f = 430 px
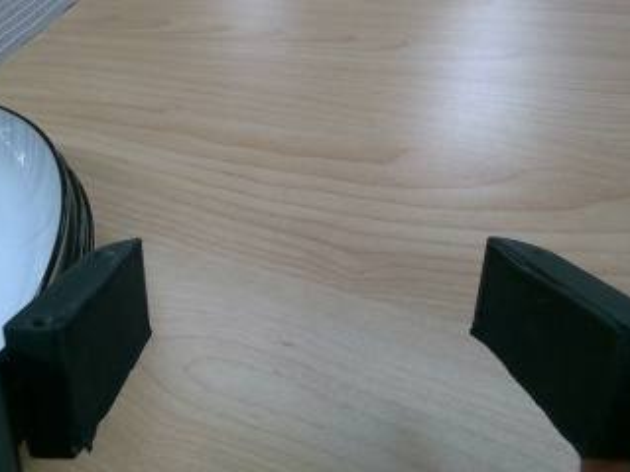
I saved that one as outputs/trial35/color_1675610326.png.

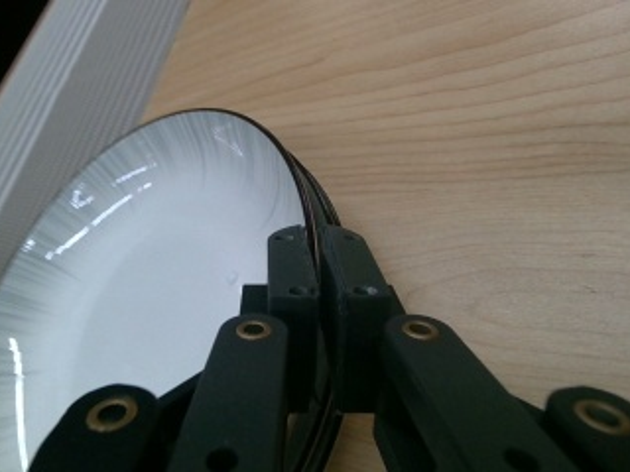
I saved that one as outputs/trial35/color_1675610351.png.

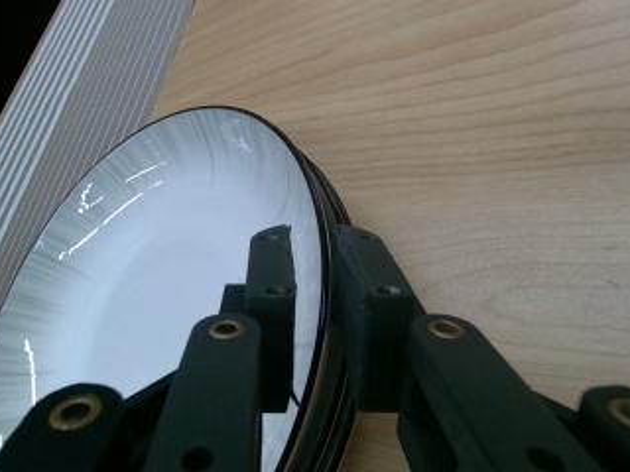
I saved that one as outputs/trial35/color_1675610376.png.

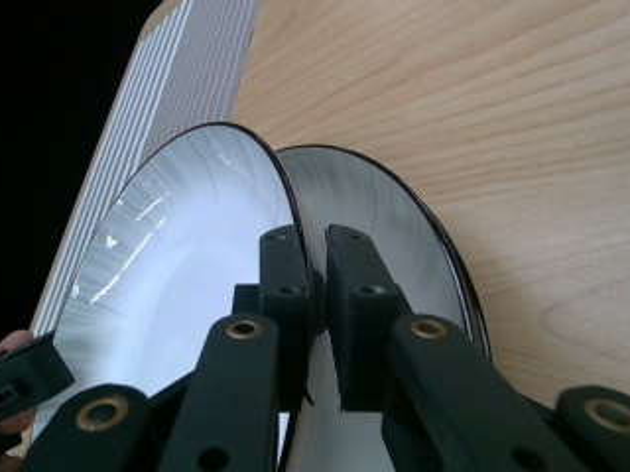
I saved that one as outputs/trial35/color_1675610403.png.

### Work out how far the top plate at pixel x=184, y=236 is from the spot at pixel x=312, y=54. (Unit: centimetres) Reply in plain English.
The Euclidean distance from the top plate at pixel x=184, y=236 to the spot at pixel x=312, y=54 measures 15.0 cm.

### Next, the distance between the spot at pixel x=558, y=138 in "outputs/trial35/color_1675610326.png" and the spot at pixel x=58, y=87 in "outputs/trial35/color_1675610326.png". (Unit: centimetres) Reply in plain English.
As the crow flies, the spot at pixel x=558, y=138 in "outputs/trial35/color_1675610326.png" to the spot at pixel x=58, y=87 in "outputs/trial35/color_1675610326.png" is 28.1 cm.

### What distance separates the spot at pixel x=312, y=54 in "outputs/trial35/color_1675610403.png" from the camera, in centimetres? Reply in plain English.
Judging by eye, the spot at pixel x=312, y=54 in "outputs/trial35/color_1675610403.png" is 26.9 cm from the camera.

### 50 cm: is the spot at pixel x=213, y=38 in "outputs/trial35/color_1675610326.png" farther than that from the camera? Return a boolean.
false

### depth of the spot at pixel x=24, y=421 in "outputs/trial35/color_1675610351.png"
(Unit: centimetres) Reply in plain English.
From where the picture was taken, the spot at pixel x=24, y=421 in "outputs/trial35/color_1675610351.png" is about 17.6 cm away.

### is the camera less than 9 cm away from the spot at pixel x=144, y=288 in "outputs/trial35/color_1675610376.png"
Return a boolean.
false

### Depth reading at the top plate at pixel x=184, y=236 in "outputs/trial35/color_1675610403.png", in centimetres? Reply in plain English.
Measured from the camera, the top plate at pixel x=184, y=236 in "outputs/trial35/color_1675610403.png" is 19.2 cm away.

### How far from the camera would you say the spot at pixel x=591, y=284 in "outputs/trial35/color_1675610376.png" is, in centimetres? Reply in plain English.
The spot at pixel x=591, y=284 in "outputs/trial35/color_1675610376.png" appears at a camera distance of 12.5 cm.

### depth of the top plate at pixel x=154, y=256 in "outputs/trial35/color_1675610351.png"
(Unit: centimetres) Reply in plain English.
In camera coordinates, the top plate at pixel x=154, y=256 in "outputs/trial35/color_1675610351.png" has a depth of 18.6 cm.

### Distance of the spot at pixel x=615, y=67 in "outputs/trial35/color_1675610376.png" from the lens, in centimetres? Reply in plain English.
The picture puts the spot at pixel x=615, y=67 in "outputs/trial35/color_1675610376.png" at a depth of 14.7 cm.

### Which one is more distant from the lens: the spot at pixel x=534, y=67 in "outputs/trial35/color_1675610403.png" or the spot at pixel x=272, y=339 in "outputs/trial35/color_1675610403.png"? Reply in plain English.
Measured from the camera, the farther of the spot at pixel x=534, y=67 in "outputs/trial35/color_1675610403.png" and the spot at pixel x=272, y=339 in "outputs/trial35/color_1675610403.png" is the spot at pixel x=534, y=67 in "outputs/trial35/color_1675610403.png".

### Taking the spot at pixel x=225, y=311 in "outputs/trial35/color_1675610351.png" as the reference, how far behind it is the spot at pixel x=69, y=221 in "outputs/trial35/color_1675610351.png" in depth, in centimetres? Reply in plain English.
Along the optical axis, the spot at pixel x=69, y=221 in "outputs/trial35/color_1675610351.png" is offset behind the spot at pixel x=225, y=311 in "outputs/trial35/color_1675610351.png" by 4.1 cm.

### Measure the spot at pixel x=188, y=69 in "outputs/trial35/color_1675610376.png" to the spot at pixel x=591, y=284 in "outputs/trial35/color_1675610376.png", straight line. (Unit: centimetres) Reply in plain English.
The spot at pixel x=188, y=69 in "outputs/trial35/color_1675610376.png" and the spot at pixel x=591, y=284 in "outputs/trial35/color_1675610376.png" are 26.7 cm apart.

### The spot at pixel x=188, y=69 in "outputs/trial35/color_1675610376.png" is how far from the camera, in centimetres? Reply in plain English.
Measured from the camera, the spot at pixel x=188, y=69 in "outputs/trial35/color_1675610376.png" is 29.1 cm away.

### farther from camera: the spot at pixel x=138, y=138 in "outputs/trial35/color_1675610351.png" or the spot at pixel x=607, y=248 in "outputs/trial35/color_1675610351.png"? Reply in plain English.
When the spot at pixel x=138, y=138 in "outputs/trial35/color_1675610351.png" and the spot at pixel x=607, y=248 in "outputs/trial35/color_1675610351.png" are compared by camera distance, the farther is the spot at pixel x=138, y=138 in "outputs/trial35/color_1675610351.png".

